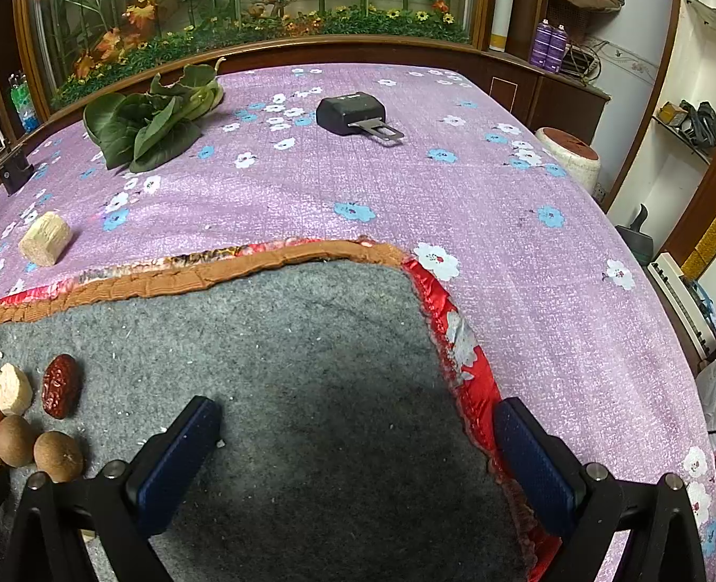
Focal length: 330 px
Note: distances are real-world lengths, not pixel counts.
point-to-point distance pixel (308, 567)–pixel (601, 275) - 0.21 m
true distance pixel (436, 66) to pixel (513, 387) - 1.25 m
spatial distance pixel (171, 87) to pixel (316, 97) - 0.17 m
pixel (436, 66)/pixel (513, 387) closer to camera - pixel (513, 387)
